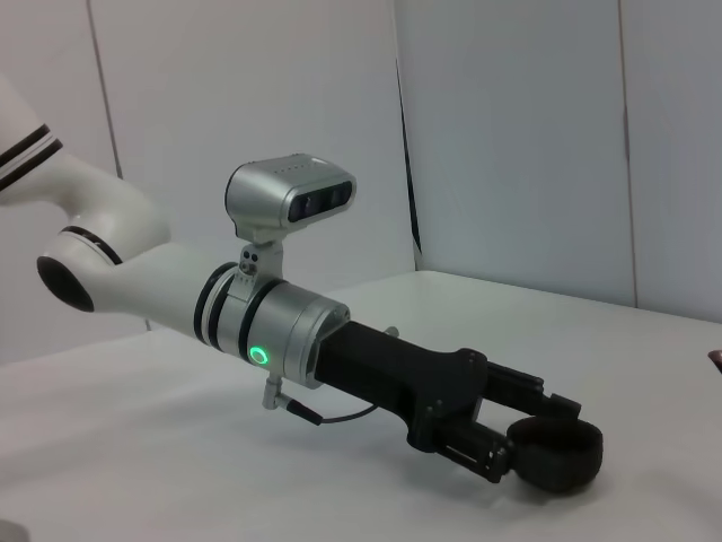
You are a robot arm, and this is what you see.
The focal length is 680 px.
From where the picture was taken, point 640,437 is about 0.436 m away.
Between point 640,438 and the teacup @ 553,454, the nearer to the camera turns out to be the teacup @ 553,454.
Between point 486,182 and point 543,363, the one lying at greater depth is point 486,182.
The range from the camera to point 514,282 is 0.873 m.
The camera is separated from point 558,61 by 0.726 m.
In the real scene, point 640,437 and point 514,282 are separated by 0.446 m, point to point.
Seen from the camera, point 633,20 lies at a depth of 0.639 m.
